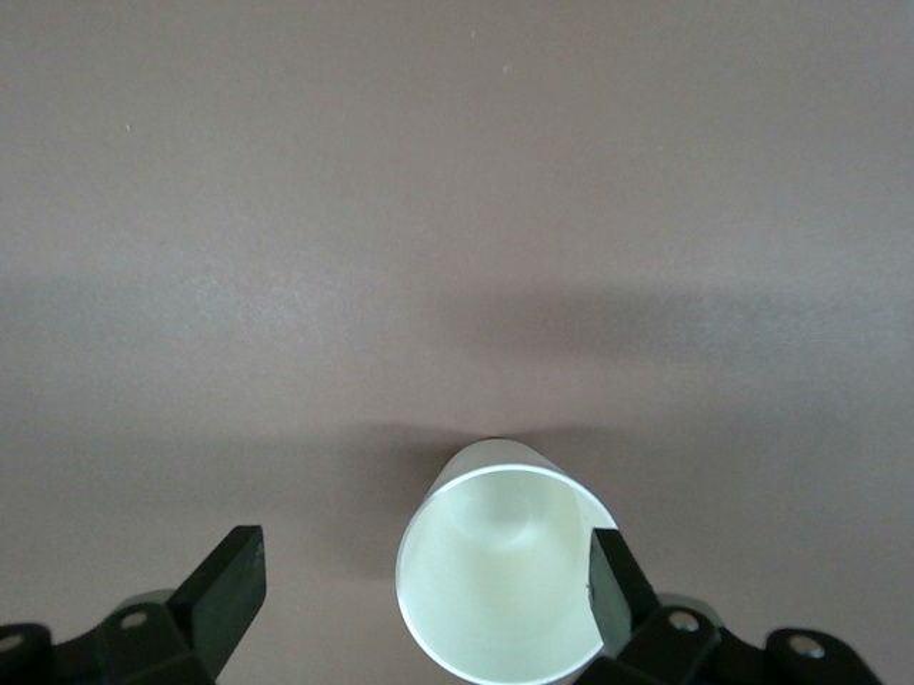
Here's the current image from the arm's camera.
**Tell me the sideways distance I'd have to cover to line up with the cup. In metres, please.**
Right 0.025m.

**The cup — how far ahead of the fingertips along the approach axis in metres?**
0.093m.

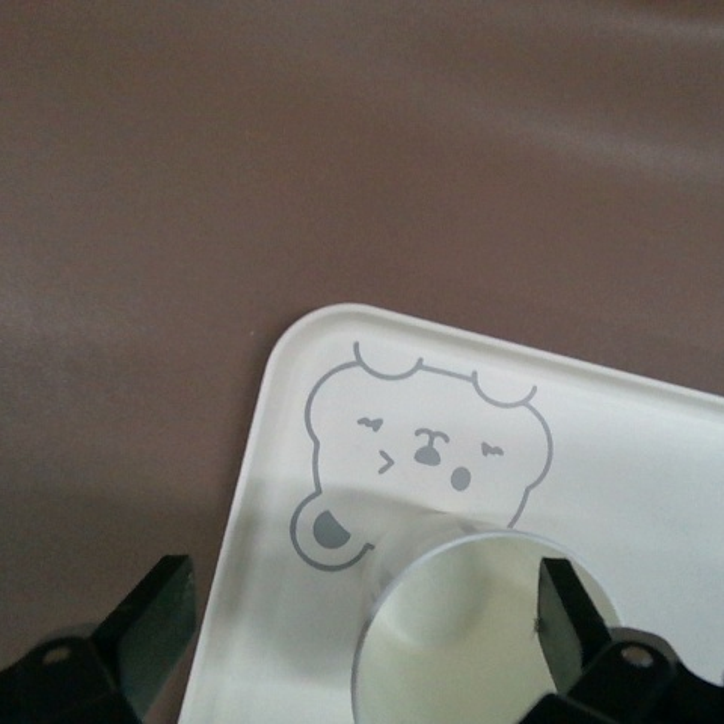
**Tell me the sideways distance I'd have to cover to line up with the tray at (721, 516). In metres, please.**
Right 0.150m.

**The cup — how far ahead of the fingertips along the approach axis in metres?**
0.056m.

